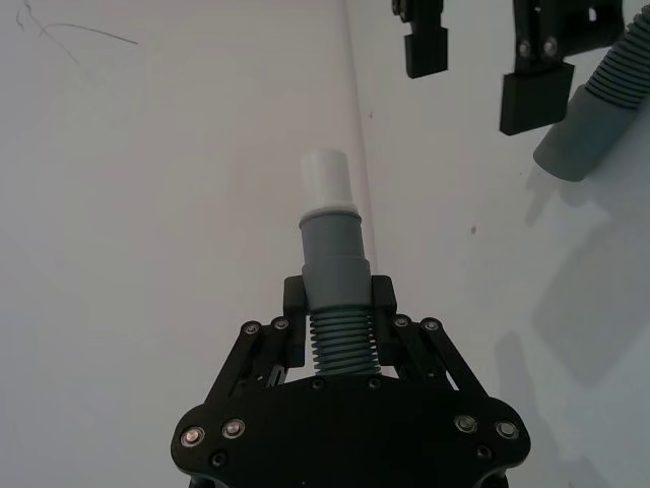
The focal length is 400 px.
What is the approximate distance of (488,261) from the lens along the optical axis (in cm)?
27.5

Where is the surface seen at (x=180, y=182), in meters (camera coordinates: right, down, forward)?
(-0.188, -0.082, 0.521)

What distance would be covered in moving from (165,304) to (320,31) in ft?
1.586

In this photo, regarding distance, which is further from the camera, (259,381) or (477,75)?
(477,75)

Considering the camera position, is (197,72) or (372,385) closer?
(372,385)

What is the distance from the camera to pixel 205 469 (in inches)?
3.87

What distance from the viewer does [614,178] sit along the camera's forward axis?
0.636ft

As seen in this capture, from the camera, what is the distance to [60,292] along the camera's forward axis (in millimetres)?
462

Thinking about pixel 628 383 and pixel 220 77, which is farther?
pixel 220 77

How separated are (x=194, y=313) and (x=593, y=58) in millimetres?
443

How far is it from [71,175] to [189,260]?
0.184m

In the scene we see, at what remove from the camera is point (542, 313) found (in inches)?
8.93

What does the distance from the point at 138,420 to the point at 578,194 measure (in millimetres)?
473

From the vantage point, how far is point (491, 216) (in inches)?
10.87

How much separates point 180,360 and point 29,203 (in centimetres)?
26.4

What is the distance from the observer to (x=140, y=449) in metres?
0.439

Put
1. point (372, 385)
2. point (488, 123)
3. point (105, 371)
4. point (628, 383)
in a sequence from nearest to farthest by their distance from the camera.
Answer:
point (372, 385) < point (628, 383) < point (488, 123) < point (105, 371)

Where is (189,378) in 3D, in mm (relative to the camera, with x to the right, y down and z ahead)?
(-157, 155, 465)

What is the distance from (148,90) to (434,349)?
0.549m

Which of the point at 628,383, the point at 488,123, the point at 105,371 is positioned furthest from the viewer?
the point at 105,371

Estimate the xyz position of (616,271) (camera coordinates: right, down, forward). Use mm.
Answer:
(140, 13, 189)

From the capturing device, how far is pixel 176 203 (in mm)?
513

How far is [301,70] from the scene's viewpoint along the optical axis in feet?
2.023
